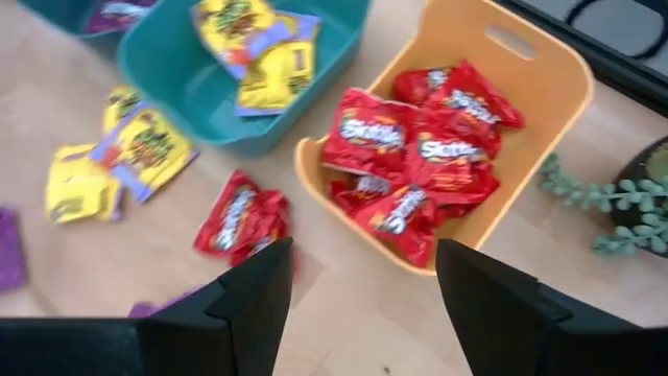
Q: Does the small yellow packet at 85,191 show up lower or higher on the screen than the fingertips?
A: higher
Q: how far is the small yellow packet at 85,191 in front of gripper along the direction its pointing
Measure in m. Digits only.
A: 0.208
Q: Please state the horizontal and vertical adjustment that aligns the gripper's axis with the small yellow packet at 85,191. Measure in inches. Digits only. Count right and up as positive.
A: [-10.0, -2.4]
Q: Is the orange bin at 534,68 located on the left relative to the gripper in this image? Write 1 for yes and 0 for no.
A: 0
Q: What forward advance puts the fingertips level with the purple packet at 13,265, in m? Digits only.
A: 0.177
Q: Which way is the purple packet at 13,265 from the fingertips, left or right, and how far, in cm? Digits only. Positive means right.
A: -31.8
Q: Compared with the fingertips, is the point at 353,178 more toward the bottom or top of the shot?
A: top
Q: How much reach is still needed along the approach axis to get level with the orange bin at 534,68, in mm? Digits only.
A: 195
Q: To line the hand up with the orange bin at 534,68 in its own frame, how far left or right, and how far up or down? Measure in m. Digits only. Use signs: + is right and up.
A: [0.152, 0.052]
